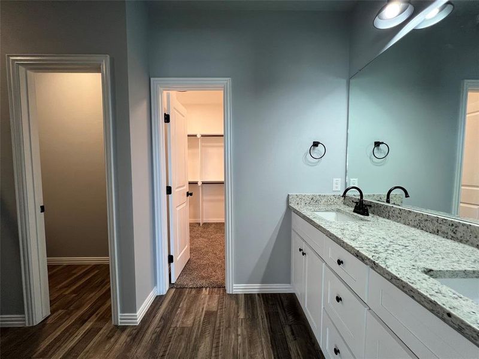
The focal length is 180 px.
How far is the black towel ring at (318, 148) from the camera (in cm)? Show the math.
Edge pixels: (317, 140), (317, 160)
Real size ≈ 19.0 cm
Size in the image = 160 - 140 = 20 px
Distance from the camera = focal length · real size / size in the image = 180 · 19.0 / 20 = 171.0 cm
